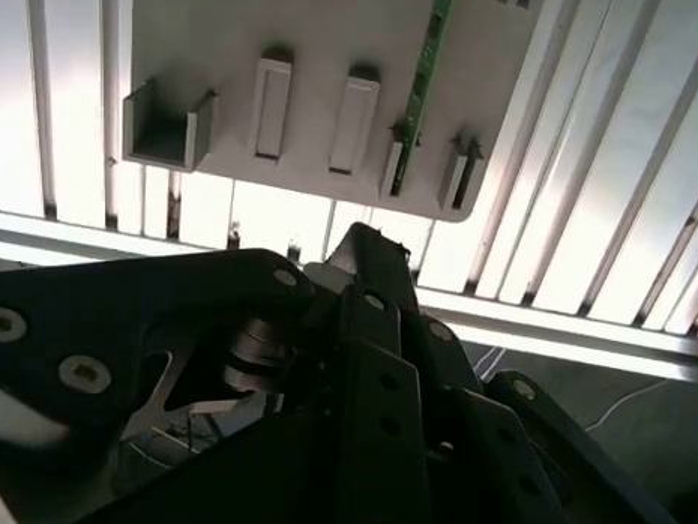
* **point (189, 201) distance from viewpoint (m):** 0.37
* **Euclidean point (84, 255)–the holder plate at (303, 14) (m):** 0.21
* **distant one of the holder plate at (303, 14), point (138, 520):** holder plate at (303, 14)
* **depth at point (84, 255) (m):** 0.39
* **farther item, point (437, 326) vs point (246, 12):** point (246, 12)
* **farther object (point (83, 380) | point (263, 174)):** point (263, 174)
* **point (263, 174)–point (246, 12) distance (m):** 0.09
